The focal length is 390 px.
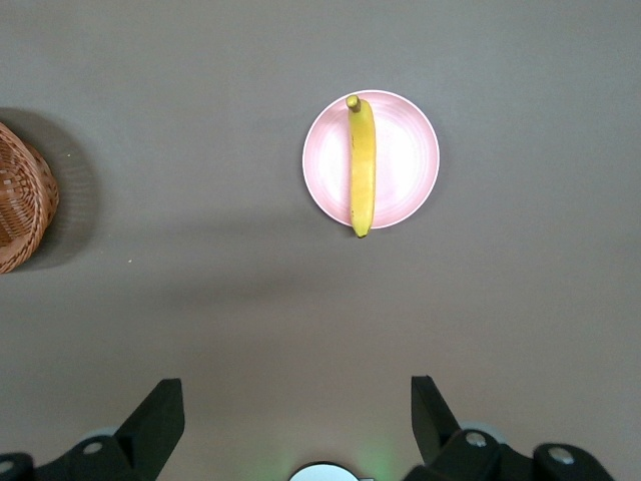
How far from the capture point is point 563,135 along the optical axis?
55.7 centimetres

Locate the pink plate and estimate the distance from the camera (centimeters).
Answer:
(407,161), 56.6 centimeters

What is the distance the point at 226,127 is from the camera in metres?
0.571

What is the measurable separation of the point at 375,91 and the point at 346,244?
0.226 meters

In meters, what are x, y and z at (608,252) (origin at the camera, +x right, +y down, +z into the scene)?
(0.441, 0.015, 0.592)

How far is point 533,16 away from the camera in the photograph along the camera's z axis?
0.525 m

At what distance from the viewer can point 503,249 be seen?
1.956ft

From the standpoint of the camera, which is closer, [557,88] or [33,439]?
[557,88]

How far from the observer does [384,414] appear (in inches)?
26.16

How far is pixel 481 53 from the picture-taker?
53.7cm

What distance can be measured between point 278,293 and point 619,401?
0.600 m

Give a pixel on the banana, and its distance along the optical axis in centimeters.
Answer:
[361,167], 52.7 centimeters

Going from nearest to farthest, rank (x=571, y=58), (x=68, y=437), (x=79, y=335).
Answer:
(x=571, y=58) → (x=79, y=335) → (x=68, y=437)

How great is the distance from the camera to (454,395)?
65.3 cm

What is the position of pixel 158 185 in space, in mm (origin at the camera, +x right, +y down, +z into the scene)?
(-252, -86, 592)

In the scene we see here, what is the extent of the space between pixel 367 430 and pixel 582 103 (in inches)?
24.19

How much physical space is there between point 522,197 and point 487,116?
132 mm

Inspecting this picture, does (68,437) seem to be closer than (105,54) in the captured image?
No

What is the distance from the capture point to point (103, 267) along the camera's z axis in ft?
2.047
